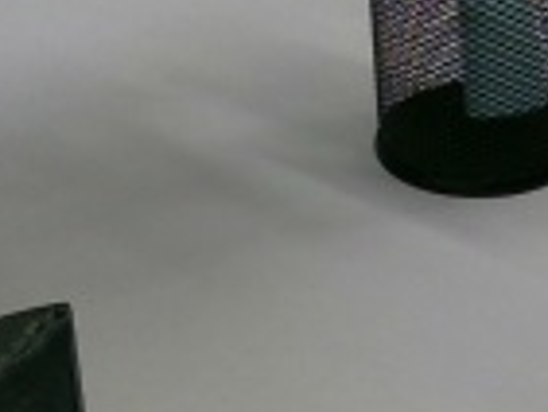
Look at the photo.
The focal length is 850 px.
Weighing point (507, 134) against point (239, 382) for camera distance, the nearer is point (239, 382).
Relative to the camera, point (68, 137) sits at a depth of 38.1 cm.
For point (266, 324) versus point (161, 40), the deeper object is point (161, 40).
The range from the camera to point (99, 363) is 25.4 cm.
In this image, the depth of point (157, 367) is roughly 24.9 cm.
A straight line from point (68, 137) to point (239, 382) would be 18.0 cm long.
